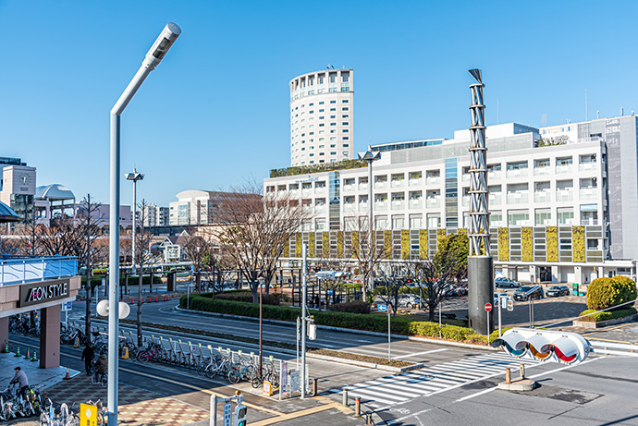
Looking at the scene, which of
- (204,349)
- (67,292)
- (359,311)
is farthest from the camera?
(359,311)

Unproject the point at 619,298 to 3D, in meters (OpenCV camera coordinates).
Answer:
(22.73, 6.50, 39.66)

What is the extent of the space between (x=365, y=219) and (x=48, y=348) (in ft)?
155

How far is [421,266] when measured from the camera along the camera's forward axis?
43531mm

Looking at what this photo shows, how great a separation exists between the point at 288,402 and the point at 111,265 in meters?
12.1

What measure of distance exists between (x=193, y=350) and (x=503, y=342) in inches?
699

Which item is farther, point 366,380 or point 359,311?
point 359,311

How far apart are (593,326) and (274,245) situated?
27795 millimetres

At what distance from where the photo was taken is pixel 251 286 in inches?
1913

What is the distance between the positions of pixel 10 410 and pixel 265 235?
3404 centimetres

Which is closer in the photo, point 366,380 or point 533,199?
point 366,380

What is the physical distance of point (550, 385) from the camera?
22.0 meters

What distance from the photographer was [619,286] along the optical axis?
3966cm

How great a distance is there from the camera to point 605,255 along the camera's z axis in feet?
213

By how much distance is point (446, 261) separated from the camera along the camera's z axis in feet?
141

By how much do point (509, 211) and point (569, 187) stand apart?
7953 millimetres

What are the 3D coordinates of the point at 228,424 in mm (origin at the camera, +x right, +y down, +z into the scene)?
(-2452, 5760, 14281)

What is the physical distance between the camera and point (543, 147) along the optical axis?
68.8m

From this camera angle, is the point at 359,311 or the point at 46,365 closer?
the point at 46,365

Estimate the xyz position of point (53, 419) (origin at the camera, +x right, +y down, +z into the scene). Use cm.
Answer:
(-768, 596, 1517)

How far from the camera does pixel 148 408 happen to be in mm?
18344

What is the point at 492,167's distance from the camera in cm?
7338

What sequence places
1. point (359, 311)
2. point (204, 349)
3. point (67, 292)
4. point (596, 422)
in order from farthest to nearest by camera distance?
point (359, 311), point (204, 349), point (67, 292), point (596, 422)
